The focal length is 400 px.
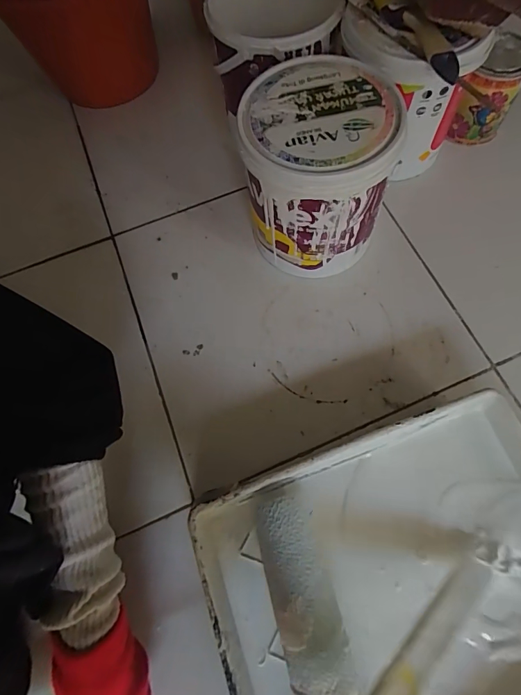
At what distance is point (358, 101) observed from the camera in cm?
39.8

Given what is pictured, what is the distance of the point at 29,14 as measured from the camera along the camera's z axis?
58.6 centimetres

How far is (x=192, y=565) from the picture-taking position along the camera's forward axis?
1.538 ft

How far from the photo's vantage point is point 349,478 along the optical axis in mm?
446

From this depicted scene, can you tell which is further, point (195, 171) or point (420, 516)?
point (195, 171)

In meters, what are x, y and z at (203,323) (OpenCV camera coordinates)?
(-0.077, -0.034, 0.557)

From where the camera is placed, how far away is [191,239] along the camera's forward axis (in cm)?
59.5

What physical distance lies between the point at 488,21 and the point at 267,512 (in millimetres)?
563

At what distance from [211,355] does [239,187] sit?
0.899 ft

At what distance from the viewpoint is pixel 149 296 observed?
0.579 meters

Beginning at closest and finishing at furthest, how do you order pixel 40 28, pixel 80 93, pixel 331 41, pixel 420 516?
pixel 420 516 → pixel 331 41 → pixel 40 28 → pixel 80 93

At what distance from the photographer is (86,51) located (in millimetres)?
614

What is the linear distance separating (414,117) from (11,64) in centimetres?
68.9

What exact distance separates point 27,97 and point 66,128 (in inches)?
3.81

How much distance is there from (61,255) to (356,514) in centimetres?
52.8

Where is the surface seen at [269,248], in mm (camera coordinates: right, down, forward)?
(13, -134, 533)

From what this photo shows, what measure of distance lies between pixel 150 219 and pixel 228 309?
20.0 centimetres

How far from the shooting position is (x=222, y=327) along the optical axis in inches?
21.75

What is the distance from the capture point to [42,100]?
701 millimetres

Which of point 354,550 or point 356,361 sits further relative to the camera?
point 356,361

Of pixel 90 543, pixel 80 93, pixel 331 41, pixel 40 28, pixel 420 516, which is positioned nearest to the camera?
pixel 90 543

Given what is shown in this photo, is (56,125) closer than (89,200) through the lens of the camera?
No

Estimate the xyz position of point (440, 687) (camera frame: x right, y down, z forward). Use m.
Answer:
(0.164, 0.306, 0.393)
